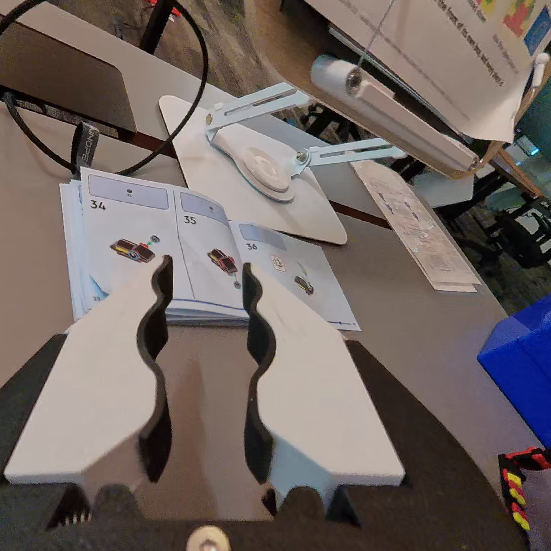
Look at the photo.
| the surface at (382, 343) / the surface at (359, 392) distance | 12.3 inches |
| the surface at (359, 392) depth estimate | 3.2 inches |
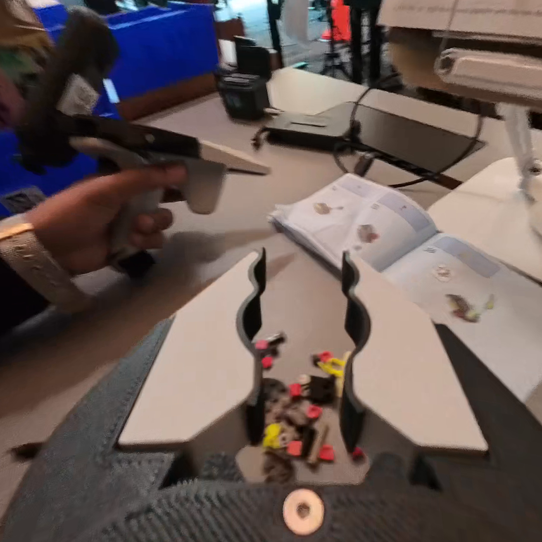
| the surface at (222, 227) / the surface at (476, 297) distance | 10.0 inches |
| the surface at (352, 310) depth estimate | 4.0 inches |
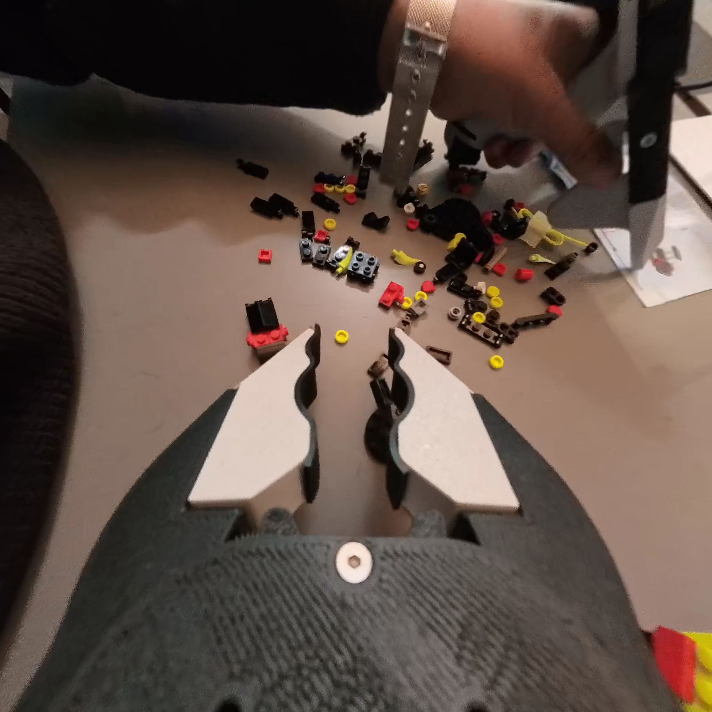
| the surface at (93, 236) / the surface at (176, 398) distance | 5.0 inches |
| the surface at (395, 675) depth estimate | 1.5 inches |
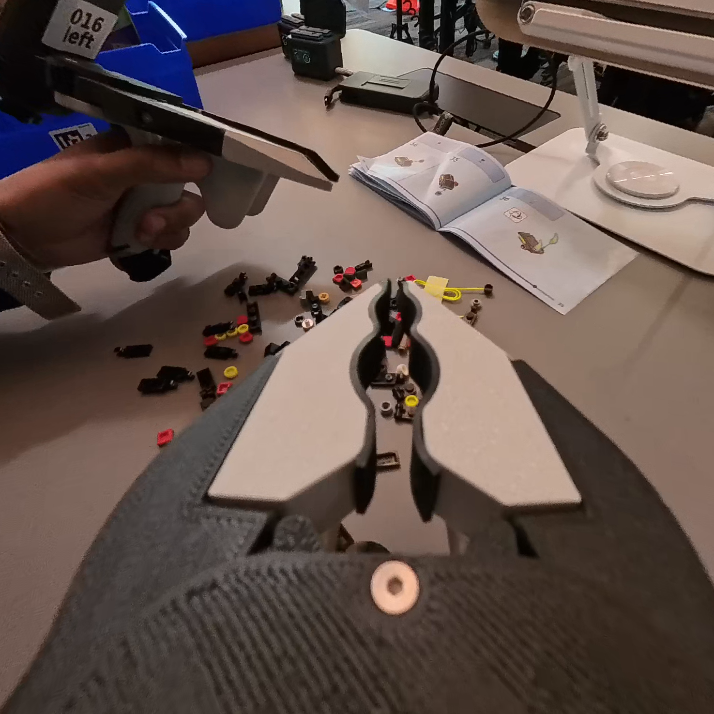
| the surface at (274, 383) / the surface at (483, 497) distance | 2.0 inches |
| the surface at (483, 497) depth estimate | 2.6 inches |
